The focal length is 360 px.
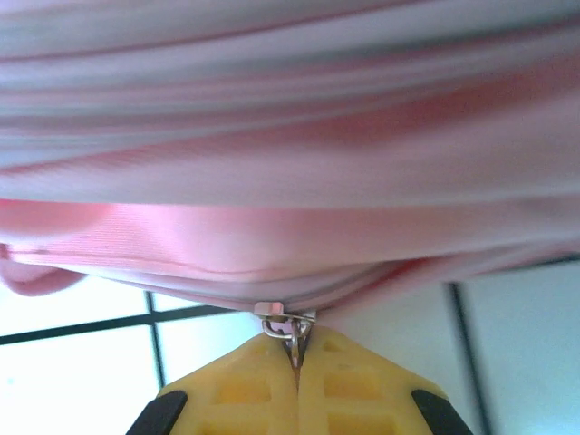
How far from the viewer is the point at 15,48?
4.07 inches

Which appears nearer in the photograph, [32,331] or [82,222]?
[82,222]

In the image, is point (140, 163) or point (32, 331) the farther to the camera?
point (32, 331)

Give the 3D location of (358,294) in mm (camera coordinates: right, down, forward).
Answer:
(19, 21, 101)

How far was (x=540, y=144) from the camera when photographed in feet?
0.264

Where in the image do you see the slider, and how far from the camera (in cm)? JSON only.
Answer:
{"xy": [281, 311], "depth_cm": 10.0}

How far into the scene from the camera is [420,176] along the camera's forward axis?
0.084m

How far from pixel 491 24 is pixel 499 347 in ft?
0.255

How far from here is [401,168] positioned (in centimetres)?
8.4

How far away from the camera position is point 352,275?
0.097m

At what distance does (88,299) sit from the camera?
13.8cm

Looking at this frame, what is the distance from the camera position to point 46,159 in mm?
100

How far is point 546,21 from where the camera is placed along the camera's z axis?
0.257 ft

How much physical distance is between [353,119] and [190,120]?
4.2 cm

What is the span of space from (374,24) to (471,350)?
0.085 meters

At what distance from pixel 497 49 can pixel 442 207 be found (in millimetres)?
38

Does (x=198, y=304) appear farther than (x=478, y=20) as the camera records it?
Yes

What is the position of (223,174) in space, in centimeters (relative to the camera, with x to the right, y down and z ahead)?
(-1.7, -1.2, 9.0)
